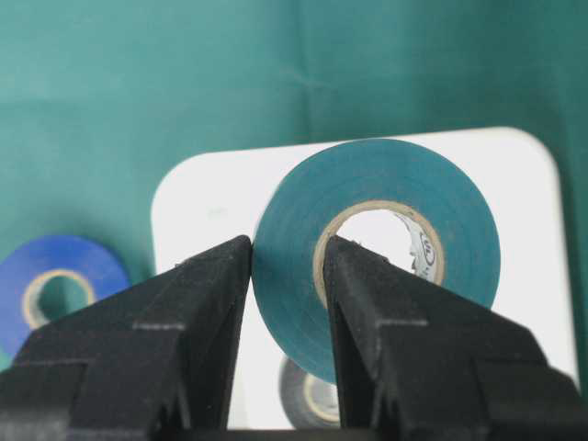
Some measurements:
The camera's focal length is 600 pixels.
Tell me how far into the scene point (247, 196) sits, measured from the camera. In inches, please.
~13.6 in.

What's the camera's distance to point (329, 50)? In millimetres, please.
~355 mm.

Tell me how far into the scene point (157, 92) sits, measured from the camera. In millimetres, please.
~341 mm.

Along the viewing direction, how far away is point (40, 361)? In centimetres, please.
~8.0 cm.

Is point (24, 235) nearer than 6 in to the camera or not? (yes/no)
No.

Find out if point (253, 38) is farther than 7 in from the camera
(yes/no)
Yes.

